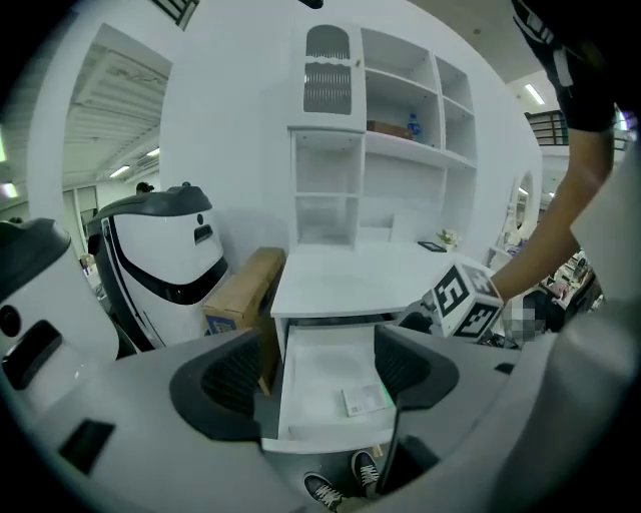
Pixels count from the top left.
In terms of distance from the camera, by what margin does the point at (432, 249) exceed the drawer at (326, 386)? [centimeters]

~42.8 cm

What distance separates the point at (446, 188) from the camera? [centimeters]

~79.8 cm

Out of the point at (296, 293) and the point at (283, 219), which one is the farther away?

The point at (283, 219)

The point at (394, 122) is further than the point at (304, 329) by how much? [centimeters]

~16.3 cm

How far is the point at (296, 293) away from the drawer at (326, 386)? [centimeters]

~27.6 cm

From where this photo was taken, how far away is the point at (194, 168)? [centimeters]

~81.2 cm

